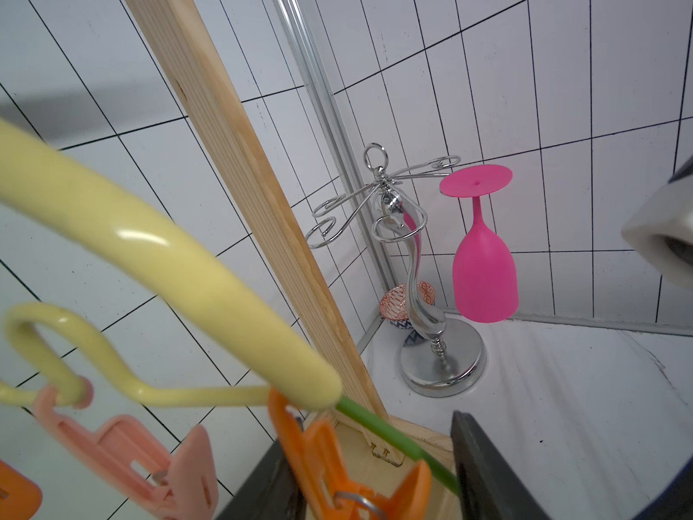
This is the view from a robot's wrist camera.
Operator: Please report the distance between the lens and the spot at pixel (629, 76). Answer in a sentence.
Robot: The spot at pixel (629, 76) lies at roughly 301 mm from the camera.
Operator: Is the spot at pixel (260, 29) more remote from the camera than the spot at pixel (531, 422)? (Y/N)
Robot: Y
Operator: What's the range from the camera to the end orange clip at pixel (318, 455)? Answer in a sentence. Write 'unknown' for anything that's not in the picture.
Robot: The depth at the end orange clip at pixel (318, 455) is 74 mm.
